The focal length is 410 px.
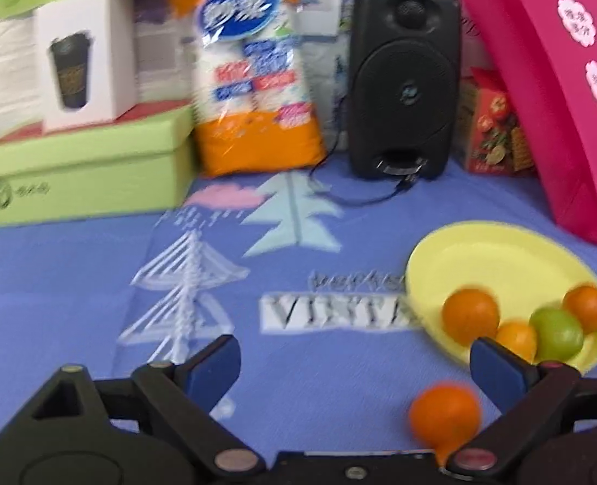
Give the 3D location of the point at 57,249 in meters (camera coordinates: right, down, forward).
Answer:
(-0.244, 0.007, 0.357)

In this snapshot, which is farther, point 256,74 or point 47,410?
point 256,74

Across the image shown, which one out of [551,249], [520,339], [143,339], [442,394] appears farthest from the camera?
[551,249]

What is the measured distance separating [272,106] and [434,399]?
358mm

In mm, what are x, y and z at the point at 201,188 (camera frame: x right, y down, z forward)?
(-111, -60, 449)

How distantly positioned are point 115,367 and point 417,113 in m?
0.384

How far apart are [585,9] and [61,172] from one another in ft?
2.207

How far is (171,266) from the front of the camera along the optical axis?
33.9 centimetres

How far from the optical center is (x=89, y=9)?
34.0 cm

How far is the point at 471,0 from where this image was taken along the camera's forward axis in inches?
16.70

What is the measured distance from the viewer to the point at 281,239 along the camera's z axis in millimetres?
376

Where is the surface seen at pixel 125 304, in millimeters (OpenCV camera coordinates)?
(-138, 48, 300)

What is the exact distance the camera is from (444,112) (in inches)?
16.64

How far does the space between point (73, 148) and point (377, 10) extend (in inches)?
13.55

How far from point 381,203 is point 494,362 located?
32.5cm

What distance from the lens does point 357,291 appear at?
32.0cm

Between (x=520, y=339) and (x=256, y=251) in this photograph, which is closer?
(x=520, y=339)

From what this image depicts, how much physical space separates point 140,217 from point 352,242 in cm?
21.9

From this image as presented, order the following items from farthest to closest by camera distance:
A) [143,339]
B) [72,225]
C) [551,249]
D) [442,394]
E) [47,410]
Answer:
[72,225] → [551,249] → [143,339] → [442,394] → [47,410]

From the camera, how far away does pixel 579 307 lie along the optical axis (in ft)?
0.850

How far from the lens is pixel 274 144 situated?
0.460m

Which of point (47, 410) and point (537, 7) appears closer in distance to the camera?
point (47, 410)

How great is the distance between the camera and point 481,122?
1.464 ft
